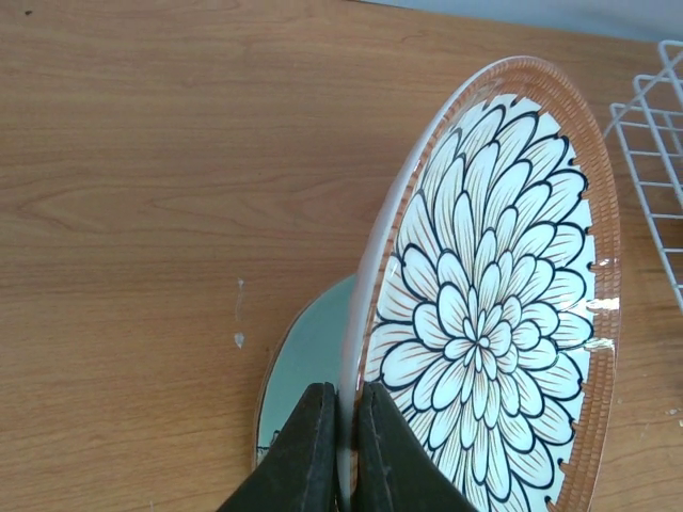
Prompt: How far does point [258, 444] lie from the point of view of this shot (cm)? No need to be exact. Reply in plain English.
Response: The z-distance from the camera to point [258, 444] is 20 cm.

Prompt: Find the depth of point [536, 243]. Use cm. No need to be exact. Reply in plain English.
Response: Measured from the camera, point [536, 243] is 19 cm away.

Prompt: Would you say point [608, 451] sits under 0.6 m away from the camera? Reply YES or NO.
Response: YES

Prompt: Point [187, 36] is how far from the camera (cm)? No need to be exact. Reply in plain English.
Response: The camera sees point [187, 36] at a depth of 30 cm.

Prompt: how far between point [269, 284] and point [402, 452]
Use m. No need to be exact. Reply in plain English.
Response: A straight line from point [269, 284] to point [402, 452] would be 0.20 m long.

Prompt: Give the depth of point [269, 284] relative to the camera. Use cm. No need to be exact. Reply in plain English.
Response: The z-distance from the camera to point [269, 284] is 26 cm.

